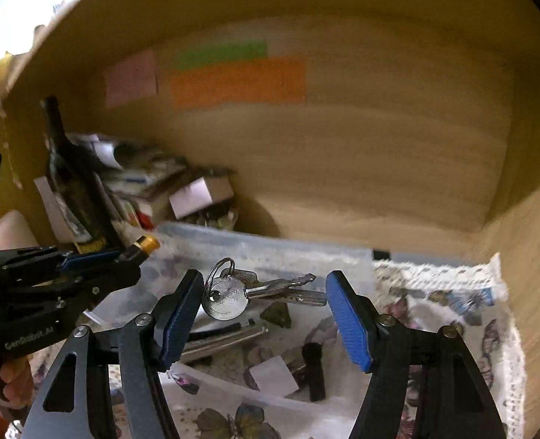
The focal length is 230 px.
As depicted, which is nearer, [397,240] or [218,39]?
[218,39]

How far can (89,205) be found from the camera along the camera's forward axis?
0.253 m

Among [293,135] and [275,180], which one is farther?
[275,180]

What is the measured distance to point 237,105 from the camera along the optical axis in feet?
0.955

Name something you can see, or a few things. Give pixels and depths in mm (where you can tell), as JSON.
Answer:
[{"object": "box", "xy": [269, 247], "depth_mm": 258}, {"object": "dark wine bottle", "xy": [72, 180], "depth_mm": 222}, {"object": "wooden side wall", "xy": [530, 239]}]

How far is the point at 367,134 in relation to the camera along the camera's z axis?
26.5 centimetres

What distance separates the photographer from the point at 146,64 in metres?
0.277

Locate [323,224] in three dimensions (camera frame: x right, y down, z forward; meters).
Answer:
(0.084, 0.008, 0.357)

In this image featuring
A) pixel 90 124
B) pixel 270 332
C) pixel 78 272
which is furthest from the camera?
pixel 90 124

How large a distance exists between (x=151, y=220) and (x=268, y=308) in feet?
0.693

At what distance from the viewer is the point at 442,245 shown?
0.306 metres

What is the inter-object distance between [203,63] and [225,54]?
0.119ft

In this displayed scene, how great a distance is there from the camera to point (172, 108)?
12.45 inches

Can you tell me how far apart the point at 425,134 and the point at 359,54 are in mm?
132

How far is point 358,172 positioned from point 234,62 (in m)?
0.228

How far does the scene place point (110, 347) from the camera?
0.059m

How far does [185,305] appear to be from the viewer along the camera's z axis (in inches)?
3.53

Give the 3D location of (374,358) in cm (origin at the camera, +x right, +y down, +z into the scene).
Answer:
(3.5, 4.5, 5.9)
